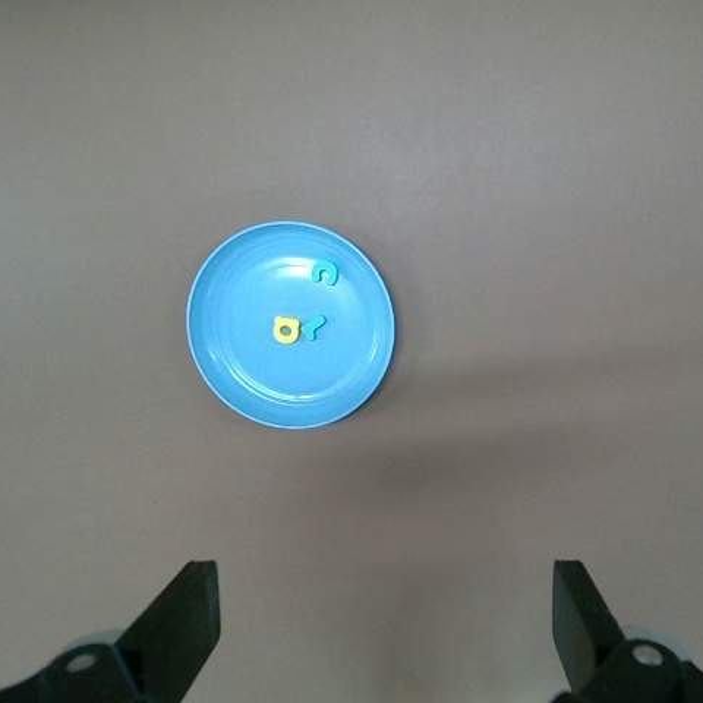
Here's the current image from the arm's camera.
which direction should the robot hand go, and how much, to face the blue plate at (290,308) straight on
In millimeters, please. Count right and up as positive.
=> -119, 76
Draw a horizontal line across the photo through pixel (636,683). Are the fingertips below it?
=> no
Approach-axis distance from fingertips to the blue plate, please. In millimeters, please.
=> 393
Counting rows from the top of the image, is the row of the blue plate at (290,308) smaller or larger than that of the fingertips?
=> smaller
